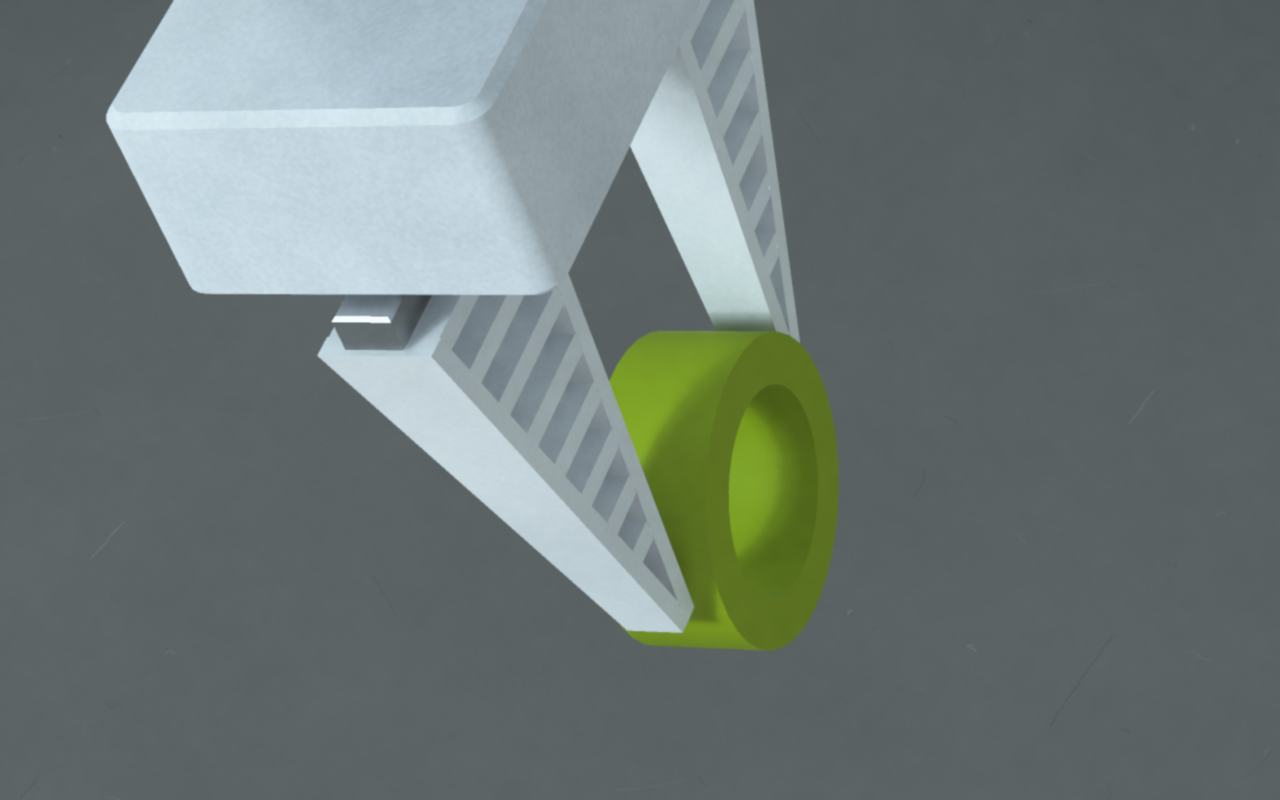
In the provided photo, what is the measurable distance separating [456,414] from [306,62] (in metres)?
0.055

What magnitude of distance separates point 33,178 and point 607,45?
0.421 m

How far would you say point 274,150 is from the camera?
55.7cm

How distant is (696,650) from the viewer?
90.1cm

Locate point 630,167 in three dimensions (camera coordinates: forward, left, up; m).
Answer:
(0.976, 0.002, 0.051)

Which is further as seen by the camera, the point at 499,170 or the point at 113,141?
the point at 113,141

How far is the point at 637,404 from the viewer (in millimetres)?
651

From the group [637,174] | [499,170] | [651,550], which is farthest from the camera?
[637,174]

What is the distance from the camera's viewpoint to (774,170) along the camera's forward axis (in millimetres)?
670

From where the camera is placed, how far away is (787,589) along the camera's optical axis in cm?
66.8

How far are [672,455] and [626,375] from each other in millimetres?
17

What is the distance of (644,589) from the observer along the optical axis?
0.634m

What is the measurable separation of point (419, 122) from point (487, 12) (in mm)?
19

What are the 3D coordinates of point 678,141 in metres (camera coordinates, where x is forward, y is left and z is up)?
(0.651, -0.006, 0.038)

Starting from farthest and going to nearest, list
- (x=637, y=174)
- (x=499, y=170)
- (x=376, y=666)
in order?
(x=637, y=174), (x=376, y=666), (x=499, y=170)

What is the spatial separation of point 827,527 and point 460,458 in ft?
0.316

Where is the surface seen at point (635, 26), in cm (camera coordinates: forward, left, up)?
(57.8, 0.1, 4.9)

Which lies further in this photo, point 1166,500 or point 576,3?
point 1166,500

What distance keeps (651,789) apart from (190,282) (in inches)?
12.54

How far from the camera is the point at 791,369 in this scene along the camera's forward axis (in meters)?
0.668

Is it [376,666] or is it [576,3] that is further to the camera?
[376,666]

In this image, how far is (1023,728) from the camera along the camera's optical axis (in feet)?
2.924

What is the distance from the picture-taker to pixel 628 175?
97.5cm
